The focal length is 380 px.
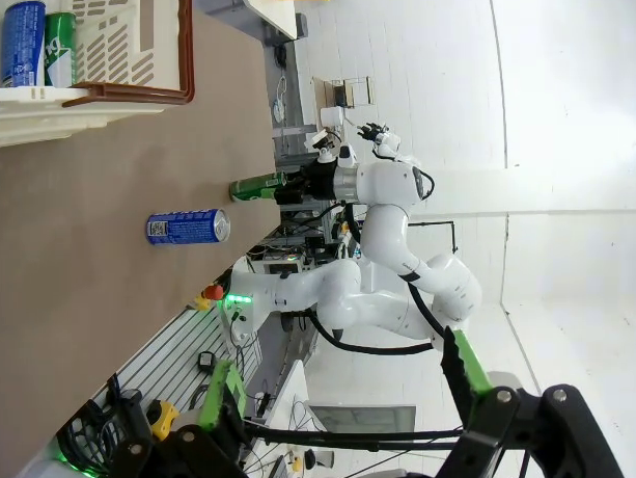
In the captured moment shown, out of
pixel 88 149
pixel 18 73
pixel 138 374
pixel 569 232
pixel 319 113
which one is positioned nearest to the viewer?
pixel 18 73

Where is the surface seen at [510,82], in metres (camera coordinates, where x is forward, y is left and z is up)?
(3.584, -2.153, 1.765)

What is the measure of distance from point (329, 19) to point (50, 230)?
4.459 meters

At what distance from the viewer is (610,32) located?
2921 mm

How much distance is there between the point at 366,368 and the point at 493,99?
10.889 feet

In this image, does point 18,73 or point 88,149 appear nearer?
point 18,73

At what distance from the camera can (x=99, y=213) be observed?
1.525 feet

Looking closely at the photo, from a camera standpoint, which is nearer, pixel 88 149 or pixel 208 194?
pixel 88 149

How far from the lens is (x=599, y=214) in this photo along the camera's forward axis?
11.993 ft

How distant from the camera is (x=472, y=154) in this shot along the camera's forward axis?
157.48 inches

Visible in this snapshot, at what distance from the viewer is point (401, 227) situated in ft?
2.568

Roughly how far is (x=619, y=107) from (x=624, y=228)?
4.856ft

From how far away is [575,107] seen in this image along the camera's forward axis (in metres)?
3.404

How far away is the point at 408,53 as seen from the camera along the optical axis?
151.41 inches

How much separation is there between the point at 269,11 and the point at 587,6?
420.8cm

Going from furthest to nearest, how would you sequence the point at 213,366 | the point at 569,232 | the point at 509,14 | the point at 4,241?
1. the point at 569,232
2. the point at 509,14
3. the point at 213,366
4. the point at 4,241

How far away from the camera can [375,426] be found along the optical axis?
1.145m

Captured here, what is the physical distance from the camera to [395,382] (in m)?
3.576

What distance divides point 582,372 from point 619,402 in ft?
1.820

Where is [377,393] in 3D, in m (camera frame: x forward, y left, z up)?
(3.490, -0.586, -1.527)

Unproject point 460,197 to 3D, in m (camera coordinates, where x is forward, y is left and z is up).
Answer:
(4.212, -1.675, 0.490)

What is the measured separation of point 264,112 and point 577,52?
414.4cm

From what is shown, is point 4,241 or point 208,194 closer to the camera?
point 4,241
